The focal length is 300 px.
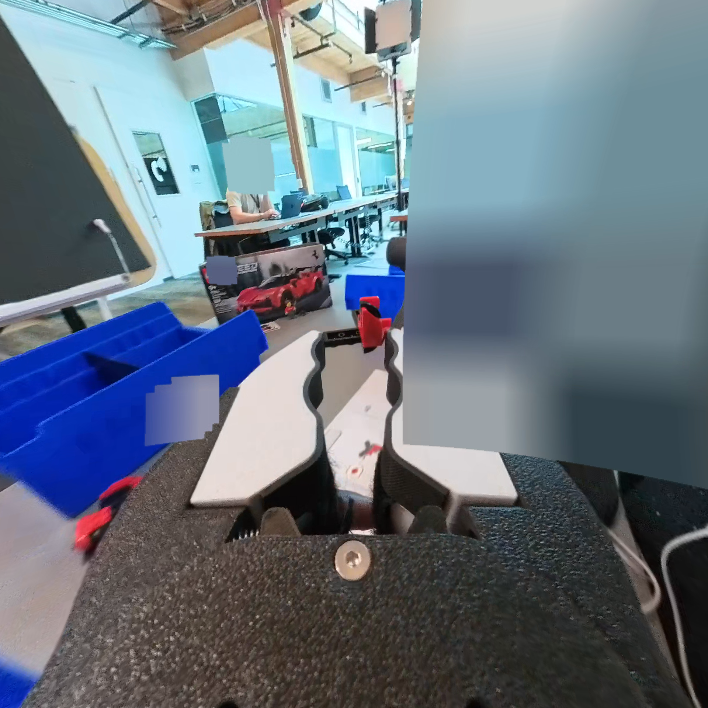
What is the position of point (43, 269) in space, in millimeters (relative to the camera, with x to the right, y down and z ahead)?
(-414, -113, 395)

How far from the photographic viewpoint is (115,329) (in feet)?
1.492

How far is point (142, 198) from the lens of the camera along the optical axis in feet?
13.922

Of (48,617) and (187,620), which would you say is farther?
(48,617)

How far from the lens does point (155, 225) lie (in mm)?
4441

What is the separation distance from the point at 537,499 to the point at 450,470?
1.8 cm

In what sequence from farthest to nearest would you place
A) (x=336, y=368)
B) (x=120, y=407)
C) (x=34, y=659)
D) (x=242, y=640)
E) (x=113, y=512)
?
(x=336, y=368) → (x=120, y=407) → (x=113, y=512) → (x=34, y=659) → (x=242, y=640)

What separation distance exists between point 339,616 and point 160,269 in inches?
220.87

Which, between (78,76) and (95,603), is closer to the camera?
(95,603)

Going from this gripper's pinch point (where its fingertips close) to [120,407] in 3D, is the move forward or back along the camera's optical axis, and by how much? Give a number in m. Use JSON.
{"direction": "forward", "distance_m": 0.148}

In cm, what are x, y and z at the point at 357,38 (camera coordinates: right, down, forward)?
(5.1, -509.0, 479.9)

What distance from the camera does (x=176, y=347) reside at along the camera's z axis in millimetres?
533

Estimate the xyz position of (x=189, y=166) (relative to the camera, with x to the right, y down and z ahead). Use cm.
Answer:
(-266.7, -304.5, 482.3)

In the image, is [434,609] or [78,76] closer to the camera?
[434,609]

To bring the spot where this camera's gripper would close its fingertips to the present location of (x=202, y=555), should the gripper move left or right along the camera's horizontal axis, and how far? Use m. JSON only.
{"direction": "left", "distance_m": 0.027}

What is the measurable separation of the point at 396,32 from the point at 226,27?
380.6 cm

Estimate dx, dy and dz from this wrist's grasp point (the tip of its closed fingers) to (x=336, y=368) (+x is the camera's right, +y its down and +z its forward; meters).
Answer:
(-0.027, 0.031, 0.317)

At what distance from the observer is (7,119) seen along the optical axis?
385 millimetres

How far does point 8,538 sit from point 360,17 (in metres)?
6.901

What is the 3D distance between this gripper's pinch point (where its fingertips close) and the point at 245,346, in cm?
32.4

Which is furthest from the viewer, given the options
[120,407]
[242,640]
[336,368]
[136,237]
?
[136,237]

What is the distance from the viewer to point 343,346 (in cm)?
52.4

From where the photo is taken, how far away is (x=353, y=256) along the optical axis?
4.501 m

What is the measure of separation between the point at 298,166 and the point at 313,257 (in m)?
4.582

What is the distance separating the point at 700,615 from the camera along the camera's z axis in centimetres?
16.8

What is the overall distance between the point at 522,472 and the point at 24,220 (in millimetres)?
600

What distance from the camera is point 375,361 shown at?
0.466 metres
